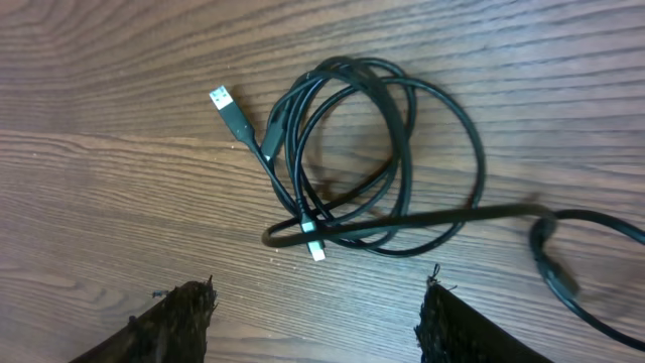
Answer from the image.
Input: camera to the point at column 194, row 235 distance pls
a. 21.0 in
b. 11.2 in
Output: b
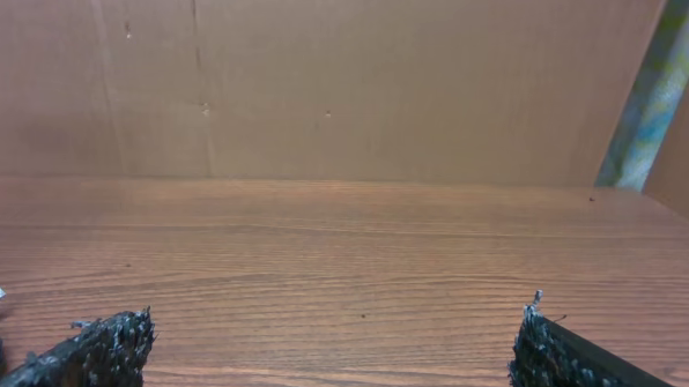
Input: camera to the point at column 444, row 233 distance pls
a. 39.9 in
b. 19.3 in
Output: b
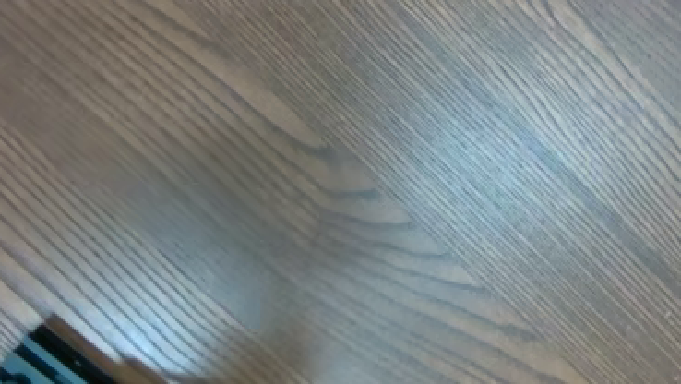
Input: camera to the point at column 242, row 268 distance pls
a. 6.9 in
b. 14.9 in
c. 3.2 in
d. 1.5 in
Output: b
